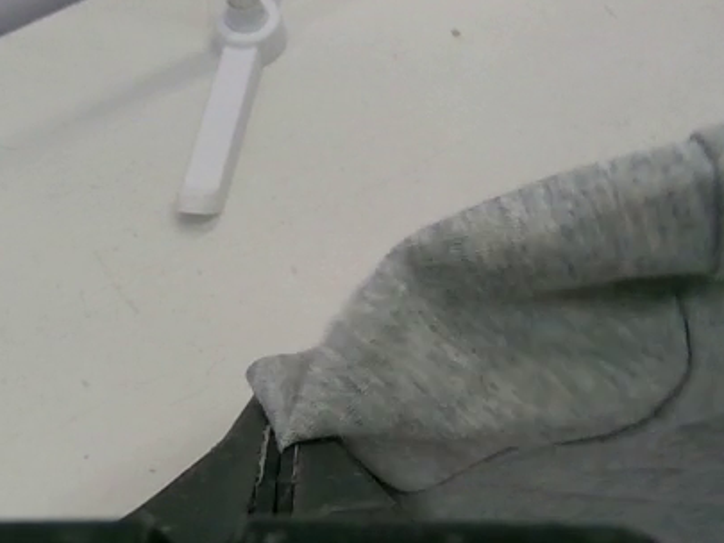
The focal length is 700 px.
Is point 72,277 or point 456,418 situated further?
point 72,277

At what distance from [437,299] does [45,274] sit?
462 millimetres

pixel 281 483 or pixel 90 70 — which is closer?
pixel 281 483

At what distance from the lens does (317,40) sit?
61.1 cm

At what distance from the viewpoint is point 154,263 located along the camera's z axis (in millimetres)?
518

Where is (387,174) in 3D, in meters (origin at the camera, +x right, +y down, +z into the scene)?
(0.018, -0.074, 0.546)

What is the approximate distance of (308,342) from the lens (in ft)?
1.588

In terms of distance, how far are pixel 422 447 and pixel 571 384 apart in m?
0.036

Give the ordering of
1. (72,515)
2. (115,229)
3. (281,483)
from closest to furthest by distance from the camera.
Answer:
1. (281,483)
2. (72,515)
3. (115,229)

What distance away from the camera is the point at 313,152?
55.8cm

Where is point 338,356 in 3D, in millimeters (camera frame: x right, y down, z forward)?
(-4, 15, 125)

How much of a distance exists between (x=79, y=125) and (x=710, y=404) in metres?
0.542

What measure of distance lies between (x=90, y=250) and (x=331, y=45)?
0.866ft

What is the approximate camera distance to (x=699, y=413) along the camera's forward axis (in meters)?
0.170

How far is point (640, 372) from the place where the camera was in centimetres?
15.5

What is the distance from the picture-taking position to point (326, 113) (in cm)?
57.5

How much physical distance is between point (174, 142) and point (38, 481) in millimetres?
281

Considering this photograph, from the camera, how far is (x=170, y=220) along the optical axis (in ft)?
1.755

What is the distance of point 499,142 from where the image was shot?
0.554 m

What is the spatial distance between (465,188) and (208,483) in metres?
0.466

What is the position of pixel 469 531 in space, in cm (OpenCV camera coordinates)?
(0.5, 1.3, 3.4)

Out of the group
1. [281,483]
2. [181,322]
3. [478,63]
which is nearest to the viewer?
[281,483]

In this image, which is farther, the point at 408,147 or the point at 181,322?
the point at 408,147
